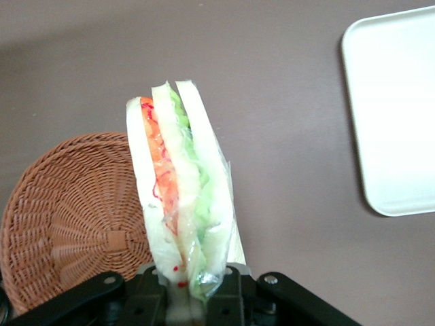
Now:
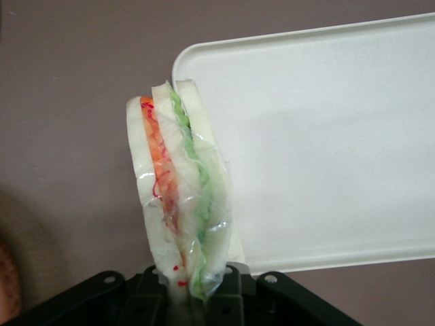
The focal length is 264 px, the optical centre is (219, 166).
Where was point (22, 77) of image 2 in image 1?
[209, 51]
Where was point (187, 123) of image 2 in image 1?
moved
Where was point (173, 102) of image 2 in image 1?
moved
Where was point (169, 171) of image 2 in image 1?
moved
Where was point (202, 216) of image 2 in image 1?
moved
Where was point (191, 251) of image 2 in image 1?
moved
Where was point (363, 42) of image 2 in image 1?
out of view
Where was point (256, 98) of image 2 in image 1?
[416, 60]
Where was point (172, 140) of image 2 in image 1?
moved
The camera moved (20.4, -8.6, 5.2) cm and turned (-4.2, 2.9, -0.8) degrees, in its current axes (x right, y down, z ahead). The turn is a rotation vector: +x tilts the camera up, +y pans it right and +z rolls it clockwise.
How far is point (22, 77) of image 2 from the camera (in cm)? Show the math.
Match in image 1: (209, 51)
Lens distortion: small
Corrected for the turn = (209, 51) rotated by (4.2, -2.9, 0.8) degrees = (197, 27)
Disparity in x = 197 - 22 = 175 px
Pixels from centre = 197 - 219 = -22 px
Depth = (focal length · move right - pixels from centre · move ahead) / disparity = (264 · 20.4 - (-22) · 5.2) / 175 = (5385.6 - (-114.4)) / 175 = 5500 / 175 = 31.4 cm
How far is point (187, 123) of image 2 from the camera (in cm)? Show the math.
Match in image 1: it moved, so can't triangulate
Estimated depth ≈ 15.9 cm
